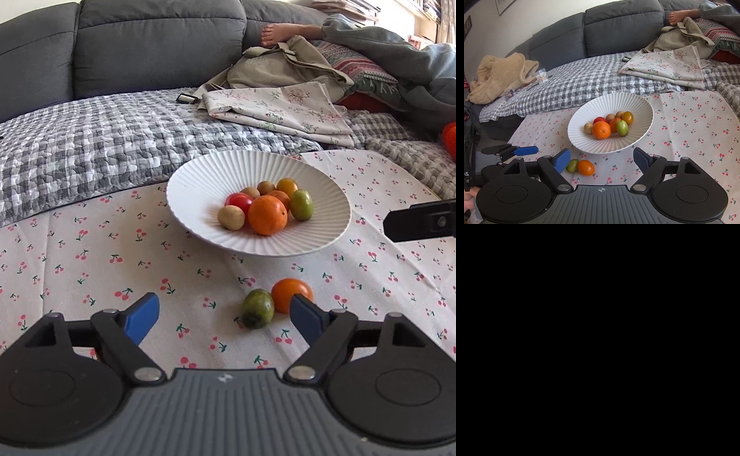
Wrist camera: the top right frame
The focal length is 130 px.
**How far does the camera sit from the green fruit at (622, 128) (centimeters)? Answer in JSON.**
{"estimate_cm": 27.1}

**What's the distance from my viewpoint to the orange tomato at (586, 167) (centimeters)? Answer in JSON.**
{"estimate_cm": 24.1}

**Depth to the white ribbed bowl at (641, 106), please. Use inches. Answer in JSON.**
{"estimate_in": 12.5}

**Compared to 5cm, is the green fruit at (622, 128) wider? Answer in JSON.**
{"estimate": false}

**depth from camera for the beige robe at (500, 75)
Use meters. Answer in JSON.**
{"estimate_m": 0.873}

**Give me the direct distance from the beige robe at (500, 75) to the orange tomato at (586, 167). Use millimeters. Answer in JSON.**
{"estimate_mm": 1225}

